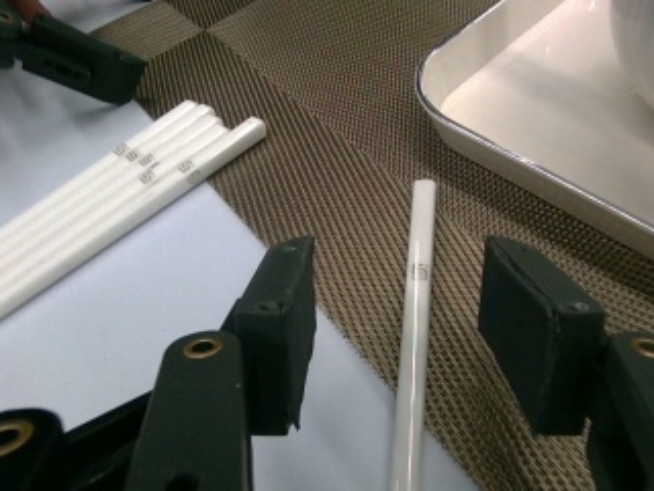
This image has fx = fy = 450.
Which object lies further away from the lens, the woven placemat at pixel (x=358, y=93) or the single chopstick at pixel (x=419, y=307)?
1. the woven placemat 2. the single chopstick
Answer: 1. the woven placemat
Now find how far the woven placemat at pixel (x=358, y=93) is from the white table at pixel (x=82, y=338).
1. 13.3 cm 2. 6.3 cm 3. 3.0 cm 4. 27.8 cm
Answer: 1. 13.3 cm
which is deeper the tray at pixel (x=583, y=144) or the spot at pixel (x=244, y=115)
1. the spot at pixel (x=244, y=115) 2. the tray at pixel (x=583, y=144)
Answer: 1. the spot at pixel (x=244, y=115)
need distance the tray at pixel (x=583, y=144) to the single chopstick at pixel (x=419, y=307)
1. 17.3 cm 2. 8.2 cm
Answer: 2. 8.2 cm
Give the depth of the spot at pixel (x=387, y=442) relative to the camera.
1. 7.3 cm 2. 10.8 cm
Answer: 2. 10.8 cm
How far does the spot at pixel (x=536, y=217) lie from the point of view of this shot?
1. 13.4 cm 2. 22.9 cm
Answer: 1. 13.4 cm
